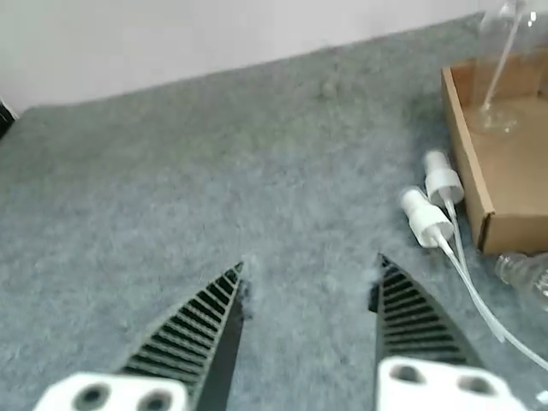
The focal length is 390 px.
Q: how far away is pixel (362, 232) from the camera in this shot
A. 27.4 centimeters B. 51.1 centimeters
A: A. 27.4 centimeters
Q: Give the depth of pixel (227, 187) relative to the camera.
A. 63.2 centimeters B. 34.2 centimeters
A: B. 34.2 centimeters
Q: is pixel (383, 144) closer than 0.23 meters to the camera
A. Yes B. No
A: B. No
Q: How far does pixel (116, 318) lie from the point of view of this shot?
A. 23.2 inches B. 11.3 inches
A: B. 11.3 inches
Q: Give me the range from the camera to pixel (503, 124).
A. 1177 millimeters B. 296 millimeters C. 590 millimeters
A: B. 296 millimeters
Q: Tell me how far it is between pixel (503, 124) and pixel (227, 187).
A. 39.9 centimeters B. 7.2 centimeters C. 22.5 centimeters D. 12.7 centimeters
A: C. 22.5 centimeters
